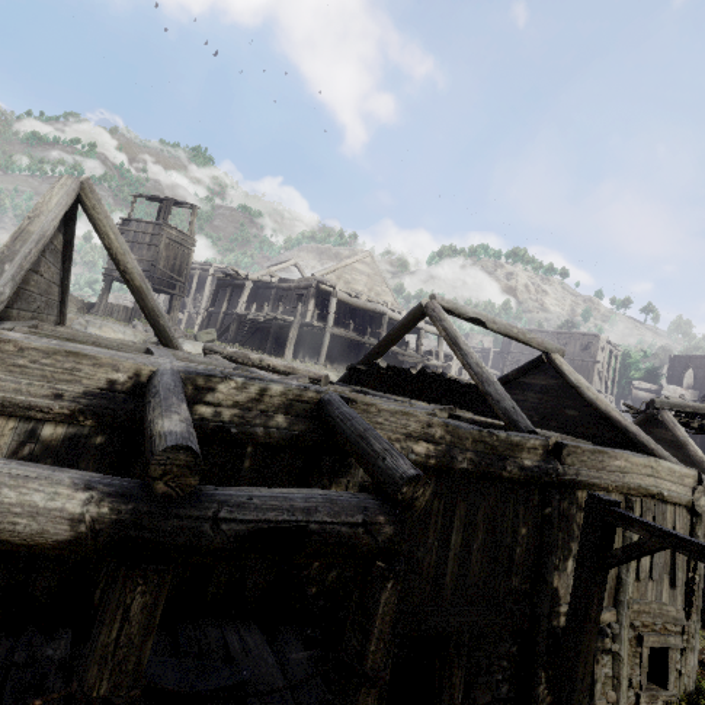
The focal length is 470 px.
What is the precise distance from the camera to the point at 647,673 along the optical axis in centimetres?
1072

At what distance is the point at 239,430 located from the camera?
605cm

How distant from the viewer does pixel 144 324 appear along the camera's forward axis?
78.9ft

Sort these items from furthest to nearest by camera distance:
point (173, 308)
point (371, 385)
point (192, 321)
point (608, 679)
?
1. point (192, 321)
2. point (173, 308)
3. point (371, 385)
4. point (608, 679)

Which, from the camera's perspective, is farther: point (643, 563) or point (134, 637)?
point (643, 563)

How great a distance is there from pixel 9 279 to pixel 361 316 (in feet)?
87.9

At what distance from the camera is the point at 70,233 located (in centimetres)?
1018

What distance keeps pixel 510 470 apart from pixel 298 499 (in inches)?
205

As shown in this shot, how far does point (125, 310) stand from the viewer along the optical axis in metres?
28.0

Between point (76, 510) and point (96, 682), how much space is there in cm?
130

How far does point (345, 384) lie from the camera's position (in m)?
16.3

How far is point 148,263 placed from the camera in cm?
2815

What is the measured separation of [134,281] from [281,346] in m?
19.8

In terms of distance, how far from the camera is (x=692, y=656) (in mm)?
10642

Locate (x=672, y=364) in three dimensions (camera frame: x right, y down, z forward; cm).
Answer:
(4064, 134, 6073)

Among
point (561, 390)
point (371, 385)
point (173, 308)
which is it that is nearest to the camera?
point (561, 390)

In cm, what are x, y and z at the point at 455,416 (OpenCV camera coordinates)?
(239, 147, 1098)

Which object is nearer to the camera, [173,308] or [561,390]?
[561,390]

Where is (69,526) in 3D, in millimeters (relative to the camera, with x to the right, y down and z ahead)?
(-2049, 1253, 3344)

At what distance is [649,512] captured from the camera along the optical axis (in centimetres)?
1018

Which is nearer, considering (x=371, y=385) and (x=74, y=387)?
(x=74, y=387)

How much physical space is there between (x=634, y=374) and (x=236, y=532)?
6969cm

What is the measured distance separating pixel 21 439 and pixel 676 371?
2775 inches
